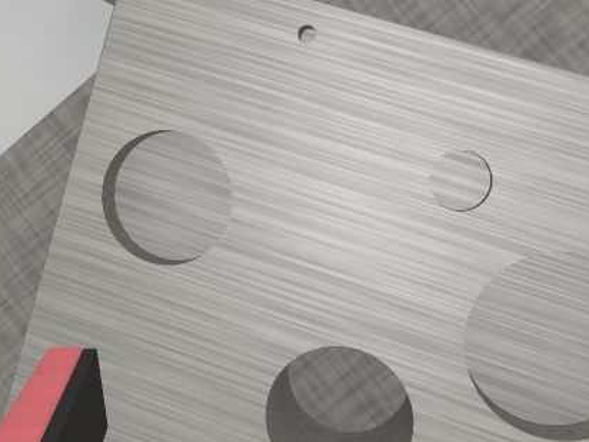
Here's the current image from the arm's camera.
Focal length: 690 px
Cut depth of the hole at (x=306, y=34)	0.006 m
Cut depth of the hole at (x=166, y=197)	0.008 m
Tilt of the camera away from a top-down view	10 degrees
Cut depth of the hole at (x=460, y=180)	0.004 m
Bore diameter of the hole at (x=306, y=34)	0.005 m
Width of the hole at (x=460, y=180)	0.015 m
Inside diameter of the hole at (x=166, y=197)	0.035 m
